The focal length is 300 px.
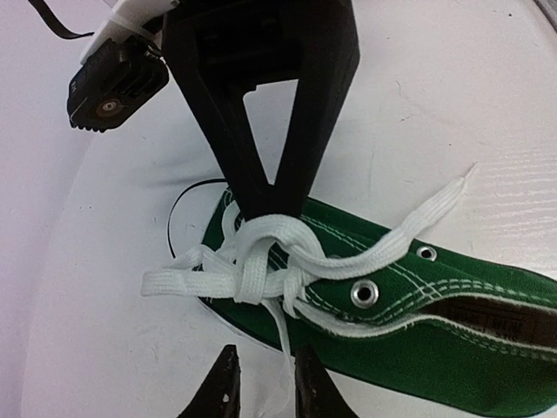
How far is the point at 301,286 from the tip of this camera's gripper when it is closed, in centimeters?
2.6

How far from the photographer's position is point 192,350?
19.3cm

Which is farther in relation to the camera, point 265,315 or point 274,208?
point 265,315

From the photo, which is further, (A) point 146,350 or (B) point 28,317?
(B) point 28,317

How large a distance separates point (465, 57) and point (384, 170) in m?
0.117

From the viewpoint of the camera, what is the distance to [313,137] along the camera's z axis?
8.7 cm

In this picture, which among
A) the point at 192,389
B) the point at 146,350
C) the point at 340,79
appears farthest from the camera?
the point at 146,350

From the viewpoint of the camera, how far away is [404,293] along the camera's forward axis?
0.301 ft

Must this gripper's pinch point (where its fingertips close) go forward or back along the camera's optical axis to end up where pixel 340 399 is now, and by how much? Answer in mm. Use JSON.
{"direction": "back", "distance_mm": 33}

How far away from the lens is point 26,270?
42.5 cm

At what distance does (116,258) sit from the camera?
0.954 ft

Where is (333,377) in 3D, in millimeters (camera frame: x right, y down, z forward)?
(34, 94, 139)

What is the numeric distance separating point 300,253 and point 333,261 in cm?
1.2

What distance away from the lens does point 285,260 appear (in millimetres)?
109

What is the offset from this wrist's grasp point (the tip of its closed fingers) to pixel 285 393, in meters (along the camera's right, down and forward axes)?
(0.008, 0.058, 0.055)

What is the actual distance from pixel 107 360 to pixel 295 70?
11.86 inches

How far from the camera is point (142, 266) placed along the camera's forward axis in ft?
0.852

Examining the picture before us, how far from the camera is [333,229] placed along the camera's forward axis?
0.414 feet

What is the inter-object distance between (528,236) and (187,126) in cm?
32.2

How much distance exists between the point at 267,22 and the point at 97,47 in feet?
0.291

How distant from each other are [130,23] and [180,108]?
0.803ft

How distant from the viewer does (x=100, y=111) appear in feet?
0.416

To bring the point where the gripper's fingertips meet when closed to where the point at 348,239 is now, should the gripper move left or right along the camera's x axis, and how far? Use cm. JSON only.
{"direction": "right", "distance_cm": 3.2}

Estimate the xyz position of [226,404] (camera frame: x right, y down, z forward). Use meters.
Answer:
(-0.012, 0.053, 0.066)

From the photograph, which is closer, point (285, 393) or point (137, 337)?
point (285, 393)

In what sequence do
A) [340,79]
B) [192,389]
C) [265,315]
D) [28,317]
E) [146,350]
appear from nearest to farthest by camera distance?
[340,79]
[265,315]
[192,389]
[146,350]
[28,317]

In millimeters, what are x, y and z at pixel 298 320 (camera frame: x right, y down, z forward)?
(13, 54, 130)
